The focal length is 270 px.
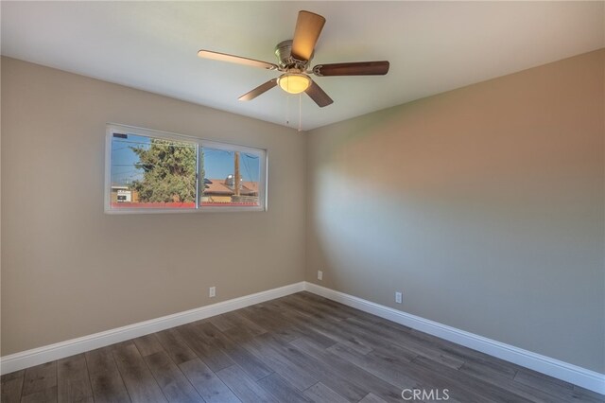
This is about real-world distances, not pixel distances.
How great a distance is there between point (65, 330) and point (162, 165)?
67.9 inches

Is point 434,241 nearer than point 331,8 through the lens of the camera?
No

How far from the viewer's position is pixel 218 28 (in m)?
1.80

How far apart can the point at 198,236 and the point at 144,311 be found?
0.91 metres

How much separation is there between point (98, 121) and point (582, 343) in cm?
446

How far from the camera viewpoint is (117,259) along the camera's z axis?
8.50ft

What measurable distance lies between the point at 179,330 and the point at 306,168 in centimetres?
276

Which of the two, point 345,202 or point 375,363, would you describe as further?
point 345,202

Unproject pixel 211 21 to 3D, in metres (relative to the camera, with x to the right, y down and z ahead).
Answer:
(-0.59, -1.16, 1.72)

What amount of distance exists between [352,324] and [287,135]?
2.72 metres

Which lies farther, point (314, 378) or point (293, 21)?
point (314, 378)

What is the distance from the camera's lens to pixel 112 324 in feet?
8.39

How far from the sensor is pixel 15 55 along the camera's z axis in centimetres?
210

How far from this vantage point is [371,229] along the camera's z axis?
11.2 ft

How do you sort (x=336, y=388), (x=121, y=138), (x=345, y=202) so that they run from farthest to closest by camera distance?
(x=345, y=202), (x=121, y=138), (x=336, y=388)

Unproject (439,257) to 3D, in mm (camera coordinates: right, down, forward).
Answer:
(1433, 590, 2799)

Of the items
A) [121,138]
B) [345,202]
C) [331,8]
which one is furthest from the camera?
[345,202]

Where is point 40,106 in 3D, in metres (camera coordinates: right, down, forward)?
(-2.20, -0.80, 2.24)

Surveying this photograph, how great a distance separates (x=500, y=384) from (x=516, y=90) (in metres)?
2.41

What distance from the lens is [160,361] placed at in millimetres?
2301

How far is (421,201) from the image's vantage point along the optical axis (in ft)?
9.66

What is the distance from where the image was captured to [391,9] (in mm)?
1604

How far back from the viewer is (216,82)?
101 inches
